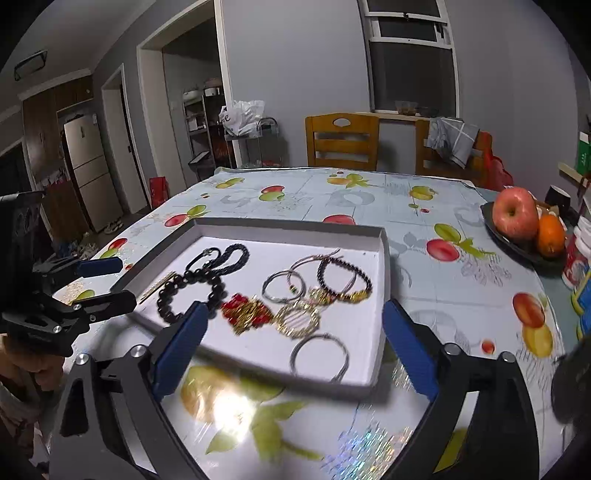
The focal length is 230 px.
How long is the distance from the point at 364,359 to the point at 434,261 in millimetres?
171

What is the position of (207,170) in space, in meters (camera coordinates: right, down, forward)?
(-1.042, -0.880, 2.526)

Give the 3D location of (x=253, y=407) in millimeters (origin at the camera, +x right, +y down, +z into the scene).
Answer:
(-30, 125, 138)

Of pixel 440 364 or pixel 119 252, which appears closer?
pixel 440 364

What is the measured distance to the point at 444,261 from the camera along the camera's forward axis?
0.819 feet

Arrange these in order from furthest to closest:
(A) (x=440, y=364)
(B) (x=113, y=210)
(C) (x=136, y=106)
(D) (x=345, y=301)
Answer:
(B) (x=113, y=210), (C) (x=136, y=106), (D) (x=345, y=301), (A) (x=440, y=364)

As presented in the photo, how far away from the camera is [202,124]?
2.204 m

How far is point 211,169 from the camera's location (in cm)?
249.7

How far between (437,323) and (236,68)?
1691 millimetres

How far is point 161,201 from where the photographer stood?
6.971 feet

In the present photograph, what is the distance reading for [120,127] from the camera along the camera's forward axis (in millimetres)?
2261

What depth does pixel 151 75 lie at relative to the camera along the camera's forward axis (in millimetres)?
1542

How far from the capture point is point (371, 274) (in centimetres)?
24.4

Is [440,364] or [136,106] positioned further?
[136,106]

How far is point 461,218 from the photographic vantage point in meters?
0.330

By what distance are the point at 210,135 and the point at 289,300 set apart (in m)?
2.539

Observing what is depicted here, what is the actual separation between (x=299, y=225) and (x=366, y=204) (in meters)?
0.176

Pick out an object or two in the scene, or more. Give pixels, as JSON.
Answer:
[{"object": "shallow white tray", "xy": [378, 334]}, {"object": "gold ring ornament", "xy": [297, 319]}, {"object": "dark braided bracelet", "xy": [235, 257]}, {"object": "big black bead bracelet", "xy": [188, 292]}, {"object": "orange", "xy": [550, 231]}, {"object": "apple", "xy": [515, 214]}]
